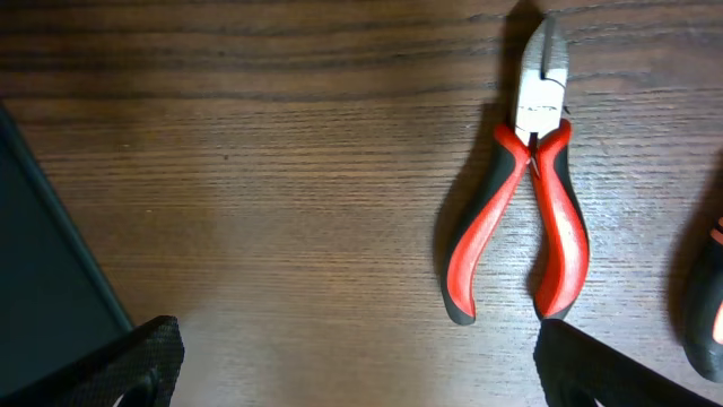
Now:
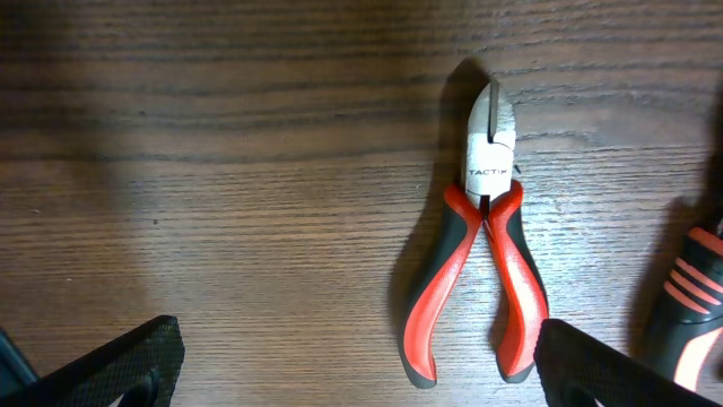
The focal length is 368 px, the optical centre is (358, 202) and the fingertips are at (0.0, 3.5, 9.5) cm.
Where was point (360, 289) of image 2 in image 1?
[407, 228]
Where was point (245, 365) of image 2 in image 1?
[297, 299]
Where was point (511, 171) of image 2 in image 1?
[560, 110]
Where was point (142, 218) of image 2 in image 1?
[215, 154]
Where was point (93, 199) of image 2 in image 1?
[173, 135]
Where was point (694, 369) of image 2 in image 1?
out of view
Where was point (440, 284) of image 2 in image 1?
[482, 226]
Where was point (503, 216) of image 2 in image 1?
[550, 154]
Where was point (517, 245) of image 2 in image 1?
[563, 187]
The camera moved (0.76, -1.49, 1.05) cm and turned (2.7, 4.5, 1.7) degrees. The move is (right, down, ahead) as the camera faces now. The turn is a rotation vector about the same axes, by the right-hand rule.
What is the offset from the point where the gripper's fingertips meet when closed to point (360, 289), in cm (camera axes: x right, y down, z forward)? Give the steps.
Match in image 1: (407, 228)
Lens distortion: small
With the camera's turn undone = (407, 228) rotated by (-2.7, -4.5, -1.7) degrees = (379, 244)
Parallax in y = 244 - 289 = -45 px
Pixels from centre = 244 - 202 = 42 px
Depth = (focal length * move down - pixels from centre * move ahead) / parallax = (368 * (-1.49) - 42 * 1.05) / (-45) = (-548.32 - 44.1) / (-45) = -592.42 / (-45) = 13.2 cm
Right of the camera = (x - centre x) * depth / focal length = (360 - 358) * 13.2 / 368 = 0.1 cm
Down from the camera = (y - centre y) * depth / focal length = (289 - 202) * 13.2 / 368 = 3.1 cm
From the fingertips = (right, down, depth) - fingertips = (0.1, 3.1, 13.2) - (0.0, 3.5, 9.5) = (0.1, -0.4, 3.7) cm
Between the fingers? no
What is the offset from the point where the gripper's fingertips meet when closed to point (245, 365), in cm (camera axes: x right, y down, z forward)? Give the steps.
Match in image 1: (297, 299)
Lens distortion: small
With the camera's turn undone = (297, 299) rotated by (-2.7, -4.5, -1.7) degrees = (269, 322)
Parallax in y = 322 - 365 = -43 px
Pixels from centre = 322 - 202 = 120 px
Depth = (focal length * move down - pixels from centre * move ahead) / parallax = (368 * (-1.49) - 120 * 1.05) / (-43) = (-548.32 - 126) / (-43) = -674.32 / (-43) = 15.7 cm
Right of the camera = (x - centre x) * depth / focal length = (245 - 358) * 15.7 / 368 = -4.8 cm
Down from the camera = (y - centre y) * depth / focal length = (365 - 202) * 15.7 / 368 = 7.0 cm
From the fingertips = (right, down, depth) - fingertips = (-4.8, 7.0, 15.7) - (0.0, 3.5, 9.5) = (-4.8, 3.5, 6.2) cm
Between the fingers? no
